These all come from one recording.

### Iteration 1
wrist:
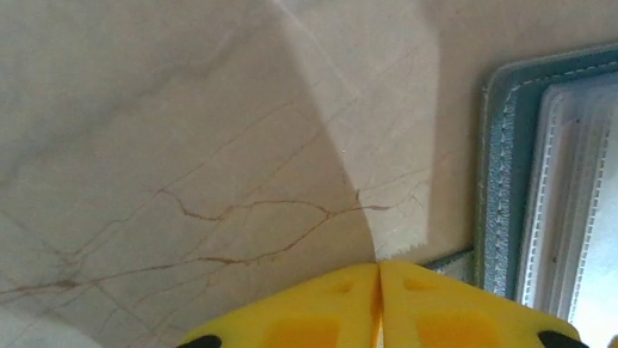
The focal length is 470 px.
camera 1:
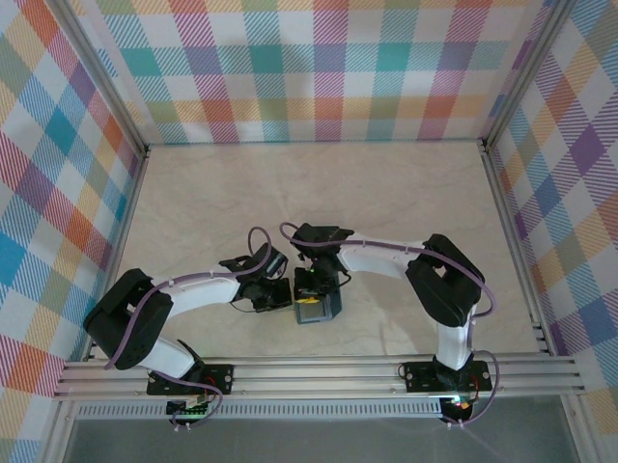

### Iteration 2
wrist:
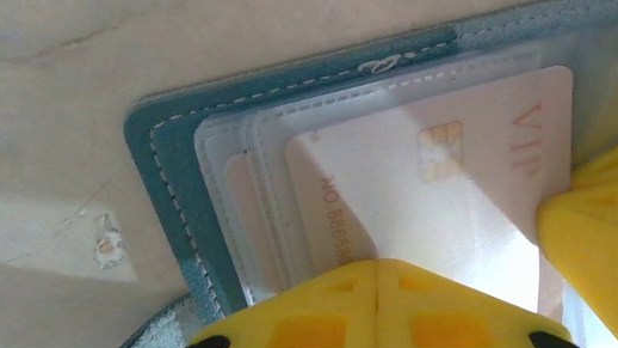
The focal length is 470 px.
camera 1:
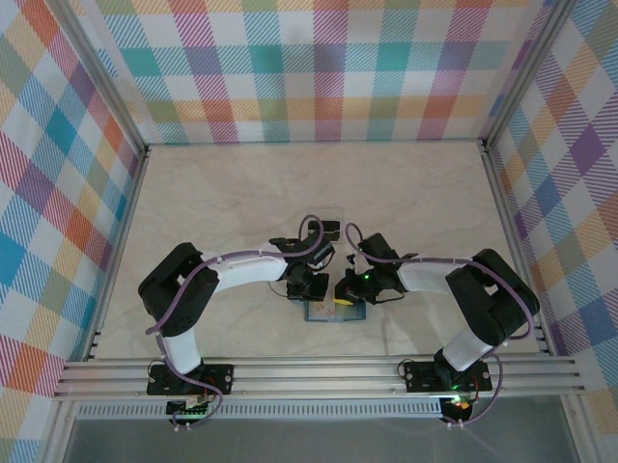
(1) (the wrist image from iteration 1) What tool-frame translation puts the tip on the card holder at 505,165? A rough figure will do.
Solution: Right 25 millimeters, up 22 millimeters, forward 9 millimeters
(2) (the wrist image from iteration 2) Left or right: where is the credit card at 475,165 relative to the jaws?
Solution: Right
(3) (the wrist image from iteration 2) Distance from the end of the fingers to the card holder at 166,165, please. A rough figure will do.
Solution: 46 millimeters
